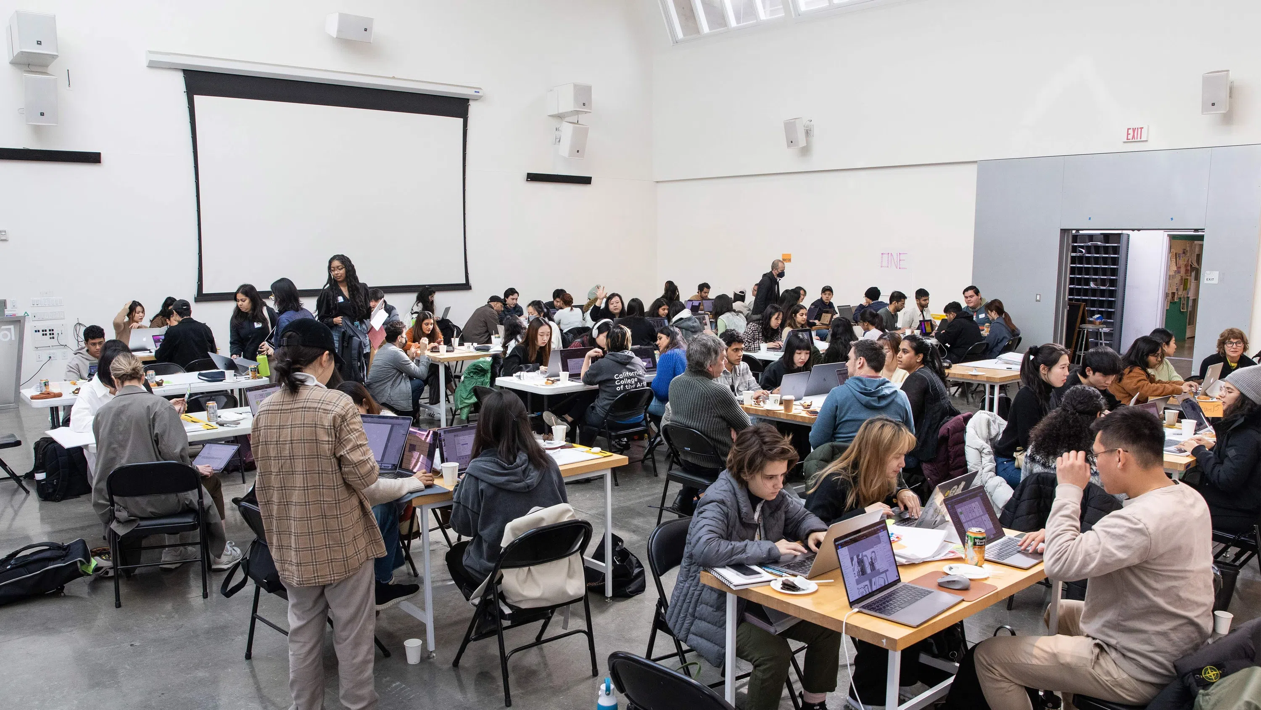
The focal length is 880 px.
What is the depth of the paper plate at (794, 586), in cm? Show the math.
Endpoints: (770, 585), (818, 585)
True size: about 16.9 cm
Size in pixels = 818 - 770 = 48 px
Distance from the camera = focal length * true size / size in pixels = 880 * 16.9 / 48 = 309.8 cm
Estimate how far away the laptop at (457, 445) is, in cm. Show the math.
Endpoints: (460, 425), (460, 472)
True size: about 24.6 cm
Size in pixels = 472 - 425 = 47 px
Distance from the camera = focal length * true size / size in pixels = 880 * 24.6 / 47 = 460.6 cm
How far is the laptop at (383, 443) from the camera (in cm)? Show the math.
Endpoints: (382, 415), (382, 471)
True size: about 29.5 cm
Size in pixels = 471 - 415 = 56 px
Distance from the camera = focal length * true size / size in pixels = 880 * 29.5 / 56 = 463.6 cm
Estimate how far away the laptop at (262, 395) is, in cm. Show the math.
Endpoints: (279, 386), (252, 414)
True size: about 24.5 cm
Size in pixels = sqrt((279 - 252)^2 + (414 - 386)^2) = 39 px
Distance from the camera = focal length * true size / size in pixels = 880 * 24.5 / 39 = 552.8 cm
